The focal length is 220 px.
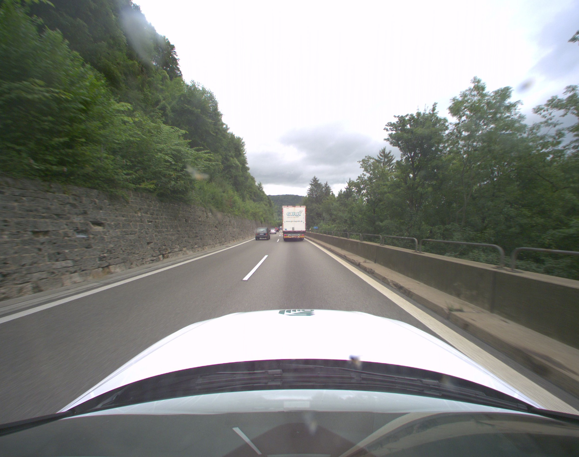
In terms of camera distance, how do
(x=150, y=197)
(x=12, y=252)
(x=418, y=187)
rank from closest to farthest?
(x=12, y=252), (x=150, y=197), (x=418, y=187)

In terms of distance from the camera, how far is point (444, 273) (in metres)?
4.69

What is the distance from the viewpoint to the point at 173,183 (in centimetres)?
1040

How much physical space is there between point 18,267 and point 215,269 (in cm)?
460

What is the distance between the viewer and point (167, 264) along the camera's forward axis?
9.33 metres

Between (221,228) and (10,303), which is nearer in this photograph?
(10,303)

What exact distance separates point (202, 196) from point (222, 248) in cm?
472

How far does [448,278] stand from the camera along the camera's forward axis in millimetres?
4538

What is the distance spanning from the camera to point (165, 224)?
1117 centimetres

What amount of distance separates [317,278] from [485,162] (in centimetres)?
1492

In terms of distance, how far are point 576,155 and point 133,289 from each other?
18443 millimetres

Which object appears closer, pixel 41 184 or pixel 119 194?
pixel 41 184

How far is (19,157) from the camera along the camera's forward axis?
5266mm

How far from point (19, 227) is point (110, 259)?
97.5 inches

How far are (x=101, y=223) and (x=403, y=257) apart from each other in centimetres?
994

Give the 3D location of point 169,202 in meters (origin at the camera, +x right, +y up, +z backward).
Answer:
(-6.89, 1.34, -12.04)

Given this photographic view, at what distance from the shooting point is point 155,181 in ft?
32.4

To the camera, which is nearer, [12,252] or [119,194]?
[12,252]

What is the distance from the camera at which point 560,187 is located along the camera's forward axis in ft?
36.5

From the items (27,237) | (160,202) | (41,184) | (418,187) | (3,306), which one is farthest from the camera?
(418,187)

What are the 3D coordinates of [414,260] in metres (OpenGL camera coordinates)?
(3.28, -0.91, -5.89)

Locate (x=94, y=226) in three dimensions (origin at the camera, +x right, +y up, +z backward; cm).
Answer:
(-661, 3, -721)

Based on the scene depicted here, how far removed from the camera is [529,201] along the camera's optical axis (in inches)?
501
